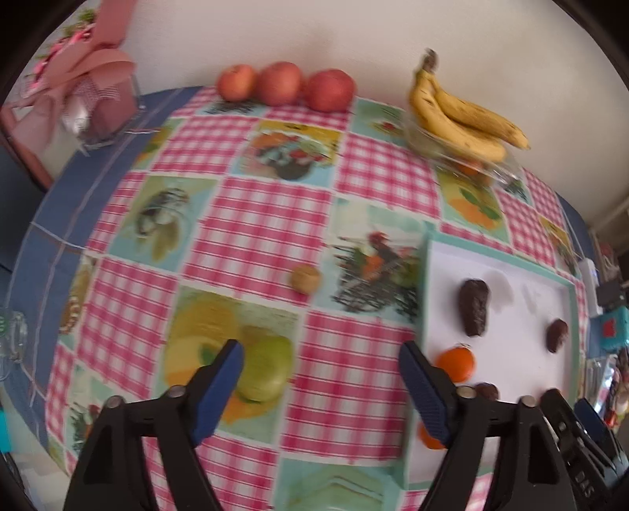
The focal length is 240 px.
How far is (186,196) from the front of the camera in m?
0.229

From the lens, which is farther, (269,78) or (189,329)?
(269,78)

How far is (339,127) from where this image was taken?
11.51 inches

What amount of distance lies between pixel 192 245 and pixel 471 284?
10.48 inches

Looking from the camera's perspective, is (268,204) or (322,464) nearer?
(322,464)

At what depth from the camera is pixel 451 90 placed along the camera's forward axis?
10.71 inches

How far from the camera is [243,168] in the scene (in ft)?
0.803

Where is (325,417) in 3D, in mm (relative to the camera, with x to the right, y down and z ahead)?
(6, 113, 171)

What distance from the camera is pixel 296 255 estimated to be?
8.54 inches

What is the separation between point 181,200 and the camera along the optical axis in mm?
227

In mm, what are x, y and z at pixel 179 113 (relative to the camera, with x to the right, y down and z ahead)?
(-231, -271, 283)

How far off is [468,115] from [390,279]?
0.846ft

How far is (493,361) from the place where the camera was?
0.192 metres

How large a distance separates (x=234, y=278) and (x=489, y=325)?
259 mm

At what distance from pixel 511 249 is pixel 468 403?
279mm

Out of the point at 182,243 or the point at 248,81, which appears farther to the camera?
the point at 248,81

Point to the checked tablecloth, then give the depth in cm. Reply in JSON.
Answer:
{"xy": [256, 220], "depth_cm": 22.5}

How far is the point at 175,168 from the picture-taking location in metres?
0.241
